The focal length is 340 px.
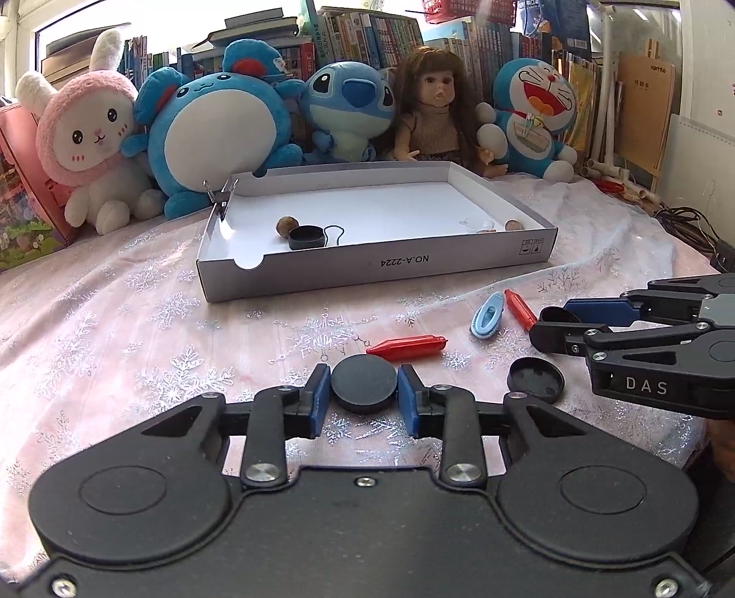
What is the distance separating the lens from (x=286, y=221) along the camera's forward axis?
30.0 cm

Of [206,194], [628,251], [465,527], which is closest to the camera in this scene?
[465,527]

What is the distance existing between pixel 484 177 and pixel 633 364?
0.470 metres

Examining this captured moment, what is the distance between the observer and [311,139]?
0.467m

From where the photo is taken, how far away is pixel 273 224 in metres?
0.334

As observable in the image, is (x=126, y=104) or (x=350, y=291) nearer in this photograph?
(x=350, y=291)

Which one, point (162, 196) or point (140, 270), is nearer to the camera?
point (140, 270)

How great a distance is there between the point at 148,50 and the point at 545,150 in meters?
0.702

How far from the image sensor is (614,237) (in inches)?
11.74

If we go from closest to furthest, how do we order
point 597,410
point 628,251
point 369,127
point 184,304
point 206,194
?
point 597,410 → point 184,304 → point 628,251 → point 206,194 → point 369,127

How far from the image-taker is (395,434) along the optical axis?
0.146 metres

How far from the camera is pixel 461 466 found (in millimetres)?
62

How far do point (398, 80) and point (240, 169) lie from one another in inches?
10.81

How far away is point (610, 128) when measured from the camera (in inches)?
22.93

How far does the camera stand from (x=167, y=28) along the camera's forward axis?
0.367 m

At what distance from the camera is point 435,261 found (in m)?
0.253

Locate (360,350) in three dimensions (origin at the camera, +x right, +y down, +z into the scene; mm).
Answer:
(-3, 34, 191)

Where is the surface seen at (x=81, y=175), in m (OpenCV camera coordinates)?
(-0.371, -0.149, 0.312)

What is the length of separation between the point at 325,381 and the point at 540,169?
575 mm

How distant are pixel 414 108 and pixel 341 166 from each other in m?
0.175

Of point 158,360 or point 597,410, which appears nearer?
point 597,410

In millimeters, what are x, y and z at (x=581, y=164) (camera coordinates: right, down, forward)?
(508, -294, 649)

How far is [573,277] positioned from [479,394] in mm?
159
